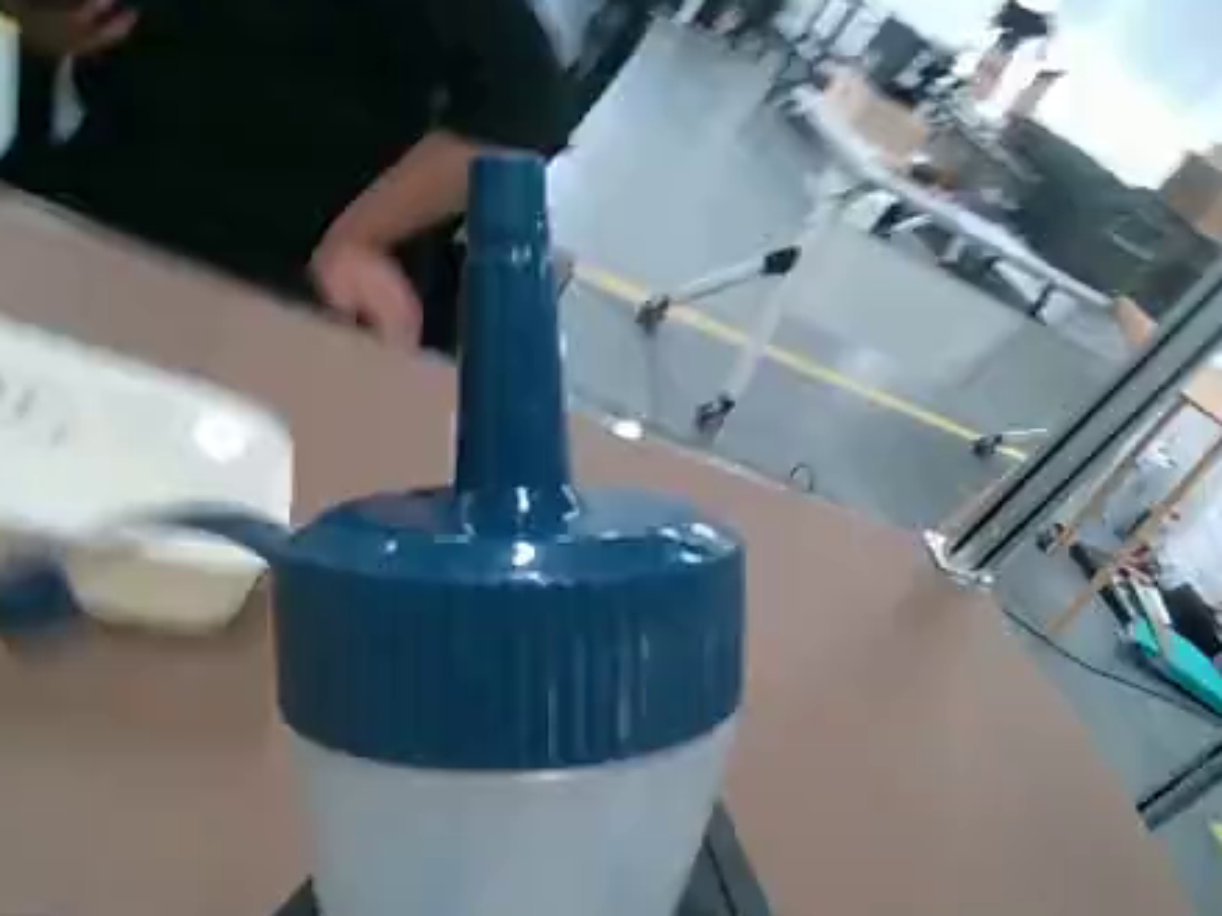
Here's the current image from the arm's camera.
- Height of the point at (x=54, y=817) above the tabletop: 0.0 in
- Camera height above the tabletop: 16.3 in
